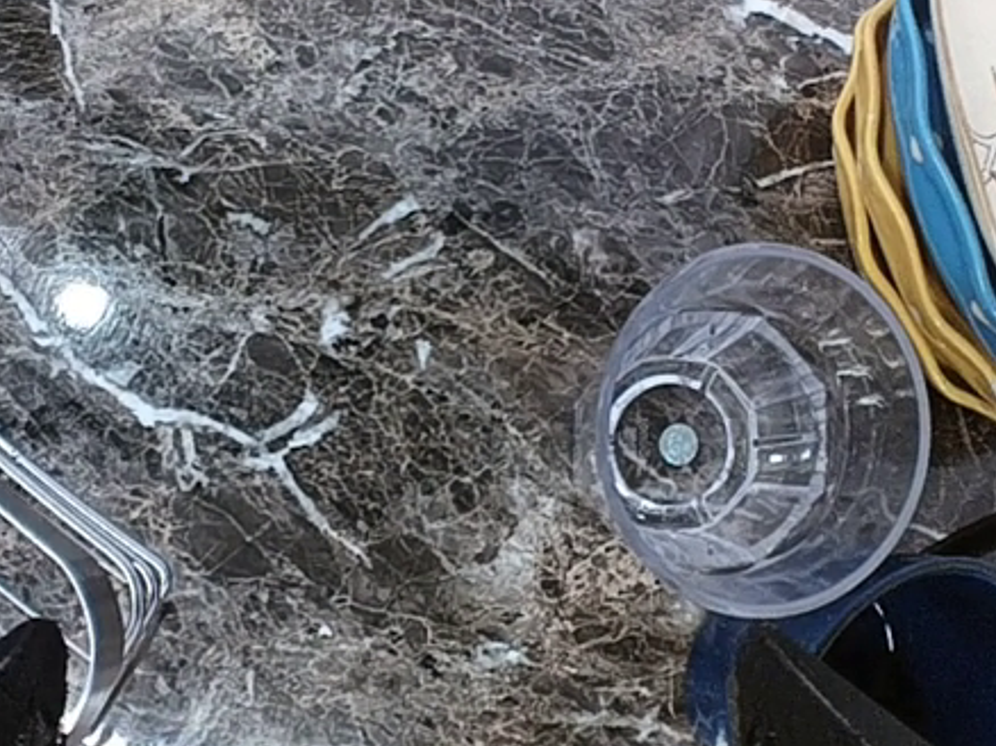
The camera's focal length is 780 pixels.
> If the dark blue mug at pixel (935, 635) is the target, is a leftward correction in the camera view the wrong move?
yes
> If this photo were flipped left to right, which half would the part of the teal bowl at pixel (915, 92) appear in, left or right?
left
